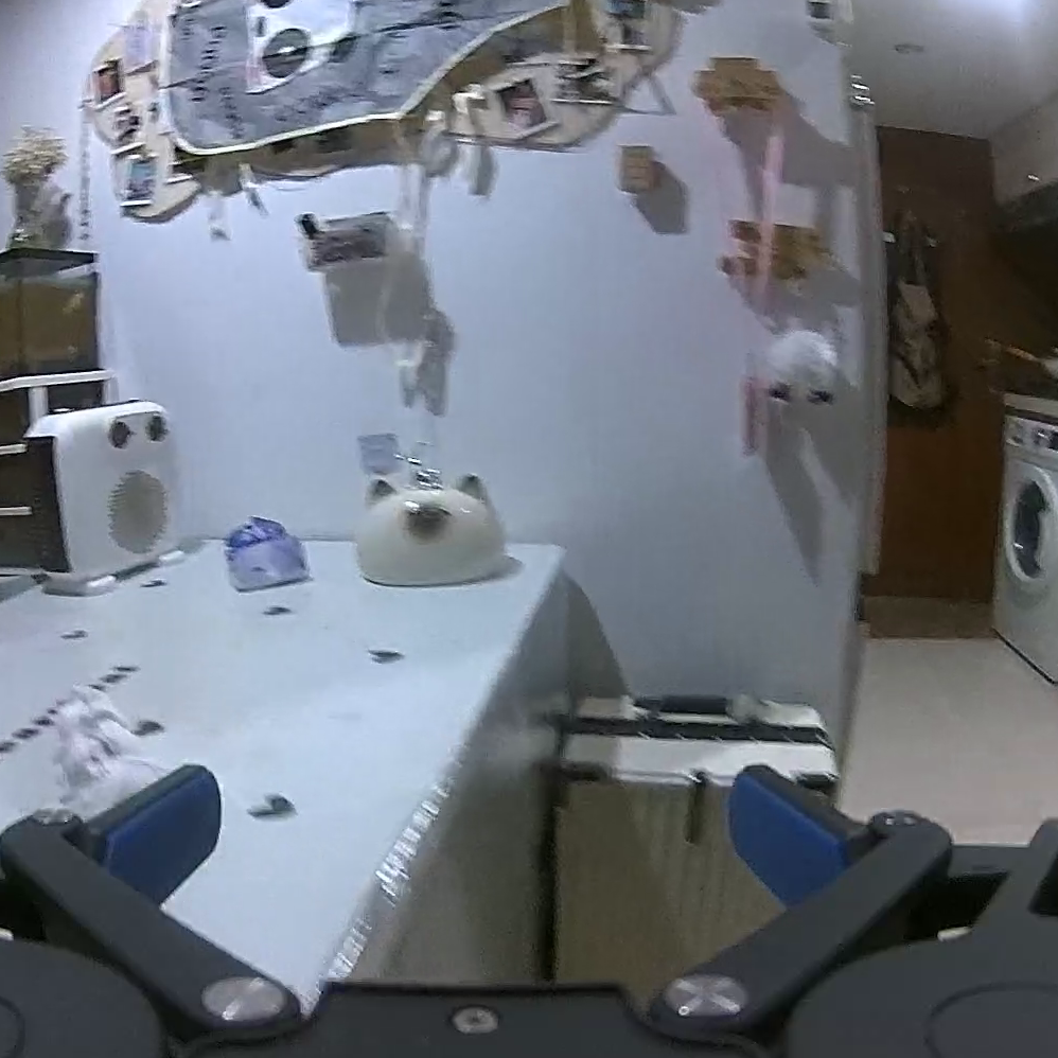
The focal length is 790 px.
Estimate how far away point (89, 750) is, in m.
0.45
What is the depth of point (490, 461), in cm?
105.2
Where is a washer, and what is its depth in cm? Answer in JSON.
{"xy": [1043, 456], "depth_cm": 210.8}
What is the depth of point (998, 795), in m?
1.56
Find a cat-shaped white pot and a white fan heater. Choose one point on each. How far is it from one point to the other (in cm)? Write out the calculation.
Cat-shaped white pot: pixel (430, 532), depth ≈ 87.5 cm
White fan heater: pixel (106, 470), depth ≈ 92.4 cm
Difference across the image ≈ 43.2 cm
Depth difference = 92.4 - 87.5 = 4.9 cm
Distance = √(difference across the image² + depth difference²) = √(43.2² + 4.9²) = 43.5 cm
